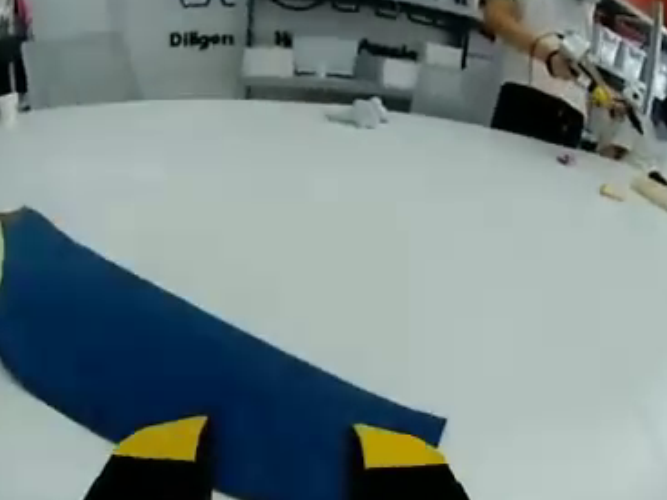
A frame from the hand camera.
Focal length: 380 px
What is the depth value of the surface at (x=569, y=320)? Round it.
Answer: 12in
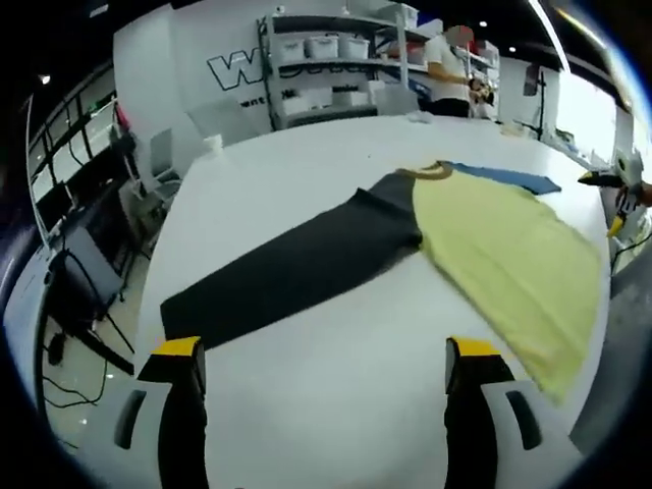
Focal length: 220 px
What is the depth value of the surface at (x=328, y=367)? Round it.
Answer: 6in
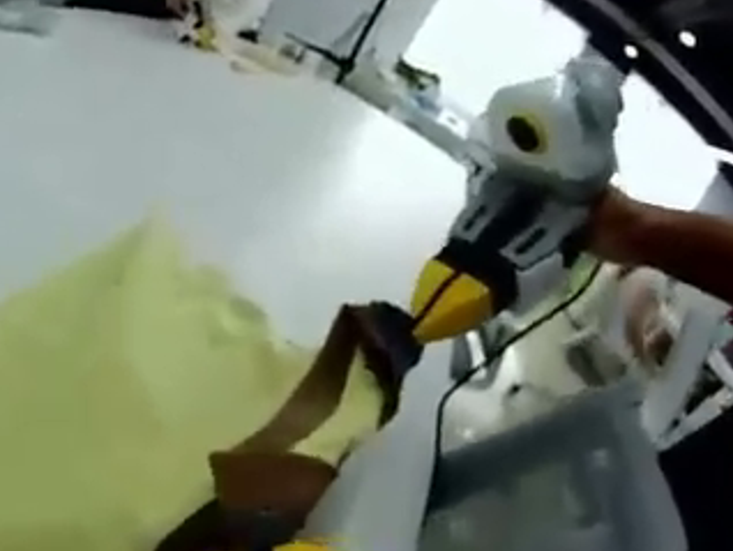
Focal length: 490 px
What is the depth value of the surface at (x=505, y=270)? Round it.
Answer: 11in
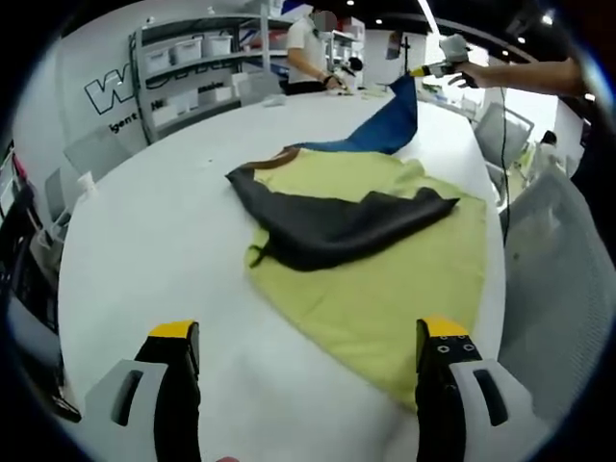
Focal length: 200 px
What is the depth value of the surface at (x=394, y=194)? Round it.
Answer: 11in
